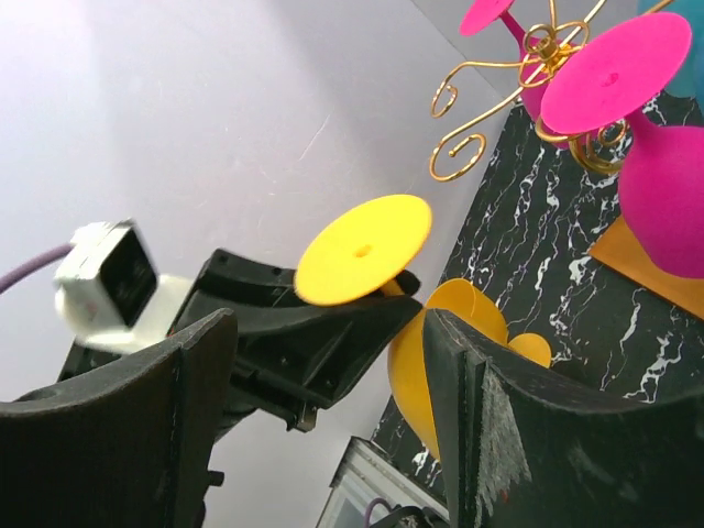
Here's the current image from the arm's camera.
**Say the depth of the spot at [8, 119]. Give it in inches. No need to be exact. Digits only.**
20

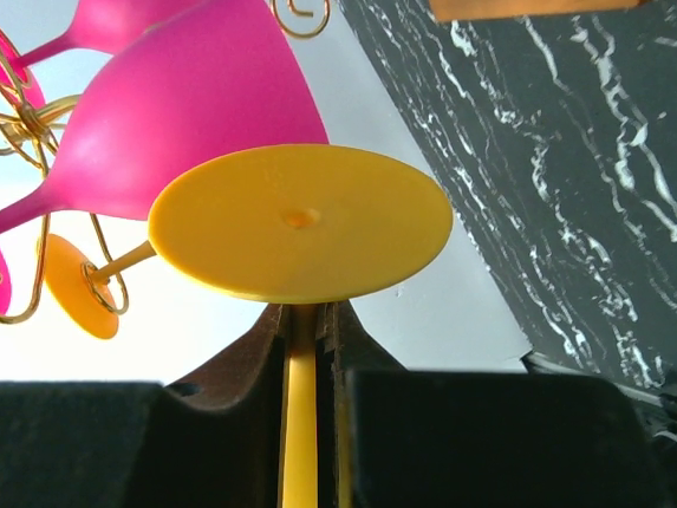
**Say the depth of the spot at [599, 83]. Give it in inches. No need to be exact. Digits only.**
11

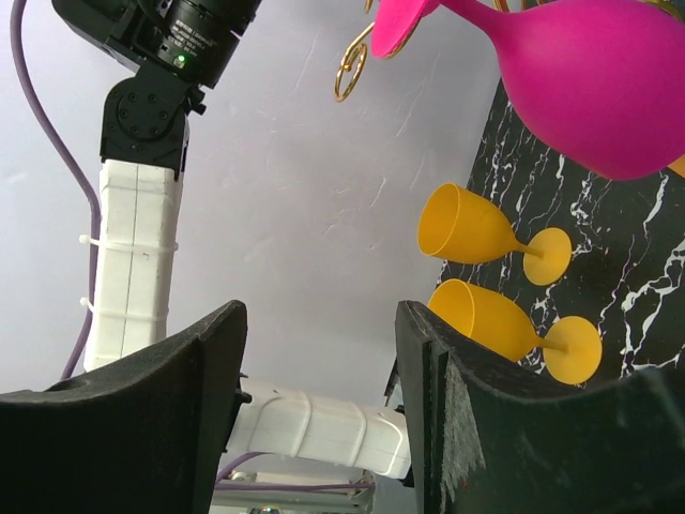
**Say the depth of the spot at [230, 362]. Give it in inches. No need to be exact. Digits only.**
5

